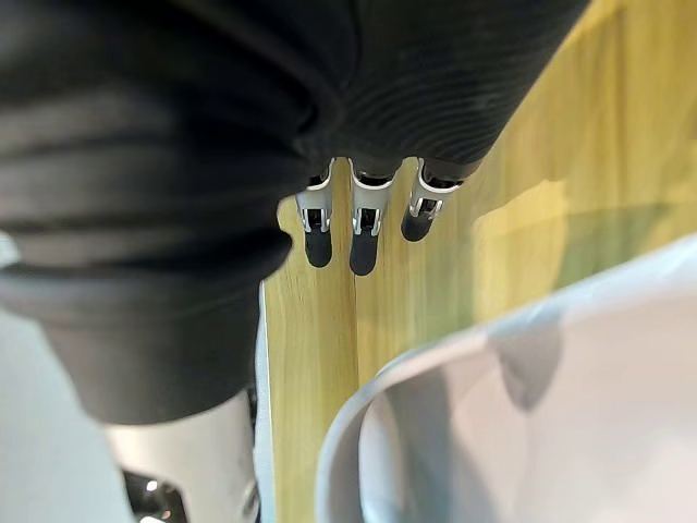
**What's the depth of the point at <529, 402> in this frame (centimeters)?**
It's 13.0 centimeters away.

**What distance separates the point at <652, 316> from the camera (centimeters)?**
Somewhere near 8.9 centimeters.

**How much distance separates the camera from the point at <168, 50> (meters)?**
About 0.034 meters.

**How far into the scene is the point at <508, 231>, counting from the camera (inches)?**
Somewhere near 5.2 inches.

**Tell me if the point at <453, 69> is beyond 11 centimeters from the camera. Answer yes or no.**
No

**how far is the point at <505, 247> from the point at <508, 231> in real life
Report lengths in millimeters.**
About 7 millimeters apart.

